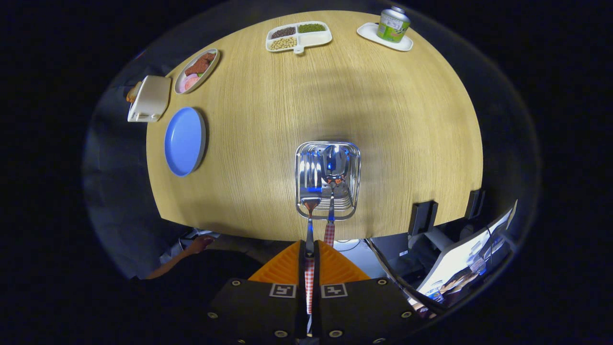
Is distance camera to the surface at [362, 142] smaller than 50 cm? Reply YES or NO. YES.
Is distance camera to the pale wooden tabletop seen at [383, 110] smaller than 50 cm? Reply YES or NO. YES.
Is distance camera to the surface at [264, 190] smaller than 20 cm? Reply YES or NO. NO.
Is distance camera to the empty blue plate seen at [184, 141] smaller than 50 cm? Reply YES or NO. YES.
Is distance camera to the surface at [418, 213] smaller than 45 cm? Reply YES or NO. YES.
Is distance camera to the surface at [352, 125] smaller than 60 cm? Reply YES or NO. YES.
